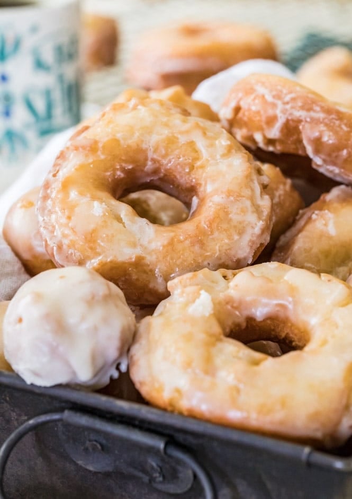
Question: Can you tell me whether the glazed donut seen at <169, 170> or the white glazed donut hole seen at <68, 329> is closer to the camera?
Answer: The white glazed donut hole is closer.

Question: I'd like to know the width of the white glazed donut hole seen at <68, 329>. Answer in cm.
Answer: The white glazed donut hole seen at <68, 329>: about 4.3 cm.

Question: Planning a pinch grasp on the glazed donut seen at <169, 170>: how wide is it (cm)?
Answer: I'd estimate 8.6 cm.

